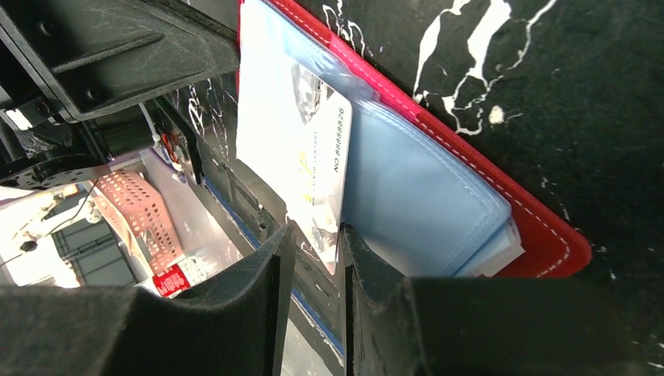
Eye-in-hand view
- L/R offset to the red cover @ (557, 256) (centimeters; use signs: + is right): 6.6
